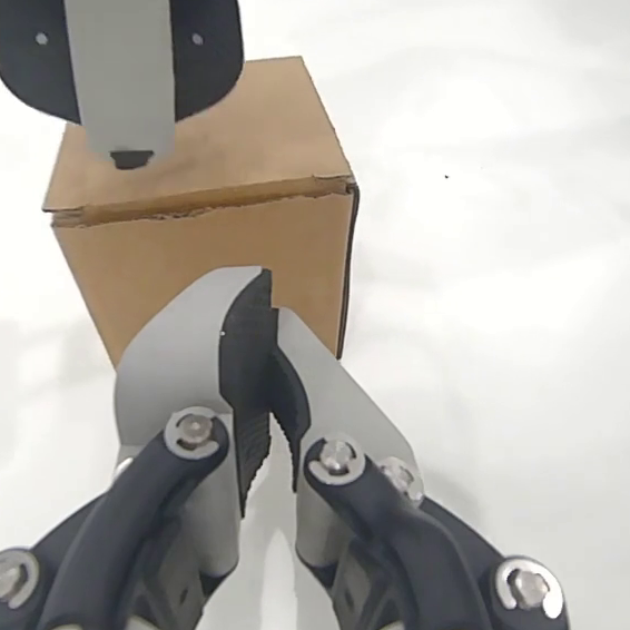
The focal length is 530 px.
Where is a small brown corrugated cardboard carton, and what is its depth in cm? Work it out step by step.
Position in the image: (254, 184)
Edge pixels: (78, 285), (355, 186)
Apparent size = √((355 − 78)² + (285 − 186)²) = 294 px
Physical size ≈ 8.6 cm
Distance from the camera = focal length × physical size / apparent size = 530 × 8.6 / 294 = 15.5 cm
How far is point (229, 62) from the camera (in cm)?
13.5
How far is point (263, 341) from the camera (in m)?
0.11
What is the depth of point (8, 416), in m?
0.20
